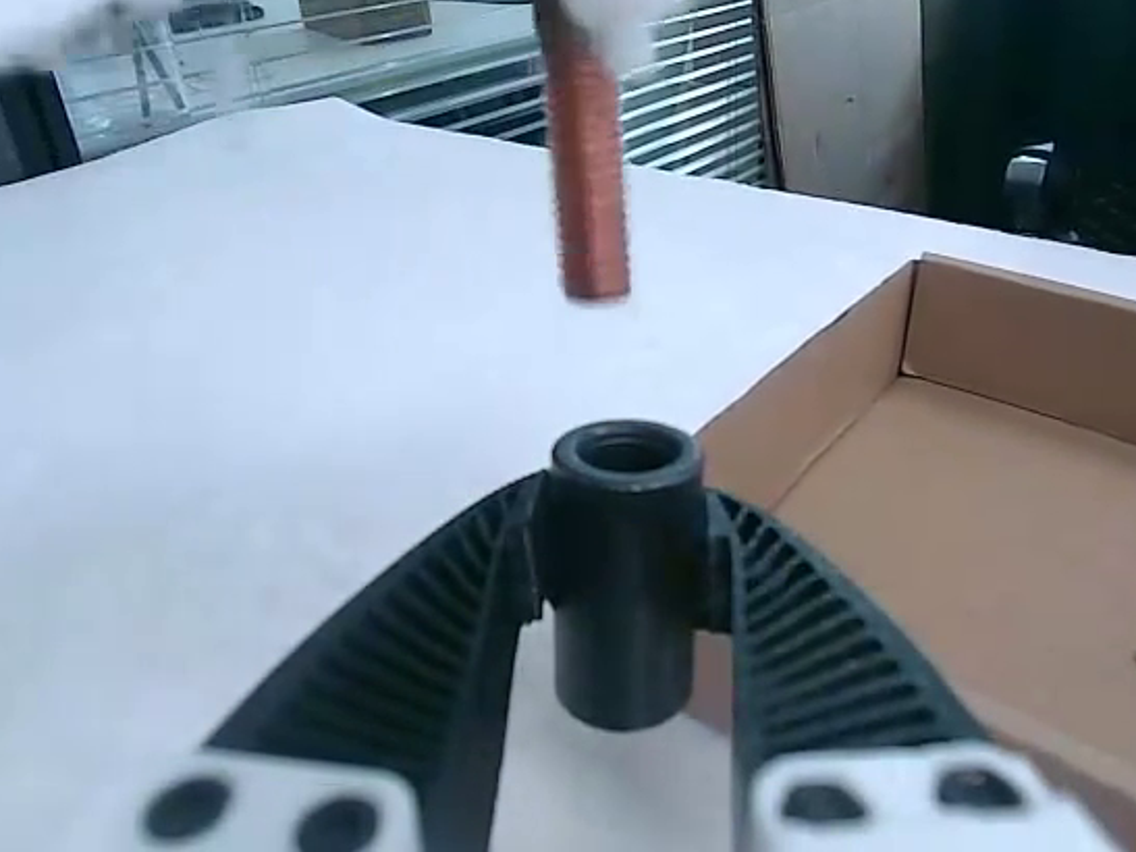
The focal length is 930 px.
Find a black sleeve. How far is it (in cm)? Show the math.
Position in the image: (626, 582)
Edges: (624, 420), (635, 727)
Size in pixels = √((635 − 624)² + (727 − 420)²) = 307 px
Actual size ≈ 4.1 cm
Depth = focal length × actual size / size in pixels = 930 × 4.1 / 307 = 12.4 cm
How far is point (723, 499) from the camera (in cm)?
12.9
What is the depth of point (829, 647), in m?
0.096
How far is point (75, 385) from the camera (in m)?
0.342
